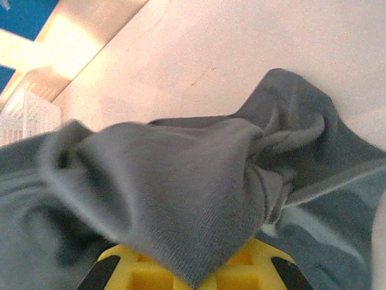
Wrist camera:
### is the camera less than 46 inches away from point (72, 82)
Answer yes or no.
yes

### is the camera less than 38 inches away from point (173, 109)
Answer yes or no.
yes

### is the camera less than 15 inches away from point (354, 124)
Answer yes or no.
yes

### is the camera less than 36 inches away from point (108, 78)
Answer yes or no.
yes

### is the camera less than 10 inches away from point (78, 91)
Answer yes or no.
no

